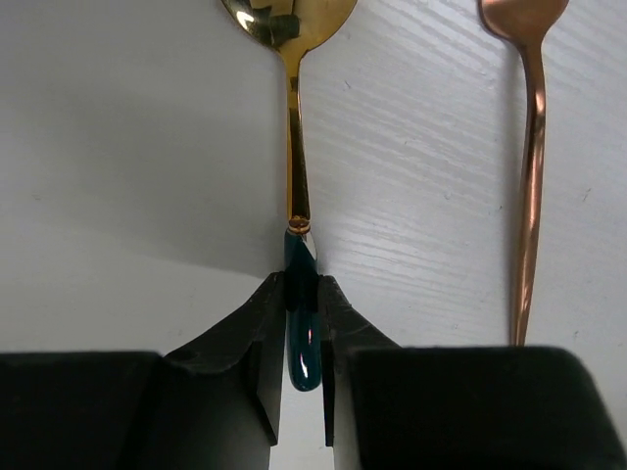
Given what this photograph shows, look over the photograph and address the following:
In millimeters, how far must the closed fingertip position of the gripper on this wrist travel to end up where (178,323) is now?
56

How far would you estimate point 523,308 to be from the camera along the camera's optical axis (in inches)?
6.74

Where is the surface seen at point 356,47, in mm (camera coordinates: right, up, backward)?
(12, 57, -112)

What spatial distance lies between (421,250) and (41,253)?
14.2cm

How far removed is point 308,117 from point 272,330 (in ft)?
0.22

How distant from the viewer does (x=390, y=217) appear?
0.14 meters

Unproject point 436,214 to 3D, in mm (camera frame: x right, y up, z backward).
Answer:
(45, 10, -144)

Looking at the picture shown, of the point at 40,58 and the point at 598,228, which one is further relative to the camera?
the point at 598,228

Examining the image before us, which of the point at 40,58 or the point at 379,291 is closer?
the point at 40,58

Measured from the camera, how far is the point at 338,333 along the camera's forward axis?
8.7 cm

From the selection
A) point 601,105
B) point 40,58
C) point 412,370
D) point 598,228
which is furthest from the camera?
point 598,228

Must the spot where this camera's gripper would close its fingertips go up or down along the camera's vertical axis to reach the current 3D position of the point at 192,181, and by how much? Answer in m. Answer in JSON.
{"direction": "up", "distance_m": 0.036}

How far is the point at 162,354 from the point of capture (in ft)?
0.55

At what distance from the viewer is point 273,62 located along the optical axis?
0.367 ft

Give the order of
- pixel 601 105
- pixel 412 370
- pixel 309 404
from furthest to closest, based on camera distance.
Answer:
pixel 309 404, pixel 601 105, pixel 412 370

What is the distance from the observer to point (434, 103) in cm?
12.3

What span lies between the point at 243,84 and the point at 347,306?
0.237ft

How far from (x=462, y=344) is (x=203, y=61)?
162 millimetres

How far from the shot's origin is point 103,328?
0.16 meters

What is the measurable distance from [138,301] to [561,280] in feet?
0.59

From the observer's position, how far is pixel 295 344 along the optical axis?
15.4cm

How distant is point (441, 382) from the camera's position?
32 mm

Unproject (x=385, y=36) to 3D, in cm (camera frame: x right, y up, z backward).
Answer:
(2.0, 5.9, -11.1)

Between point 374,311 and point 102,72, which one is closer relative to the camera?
point 102,72

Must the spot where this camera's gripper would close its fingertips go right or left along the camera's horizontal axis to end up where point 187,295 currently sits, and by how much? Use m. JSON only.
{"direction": "left", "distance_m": 0.046}

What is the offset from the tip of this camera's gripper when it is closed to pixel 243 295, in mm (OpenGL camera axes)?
(-24, -6, -6)

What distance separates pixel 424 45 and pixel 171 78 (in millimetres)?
75
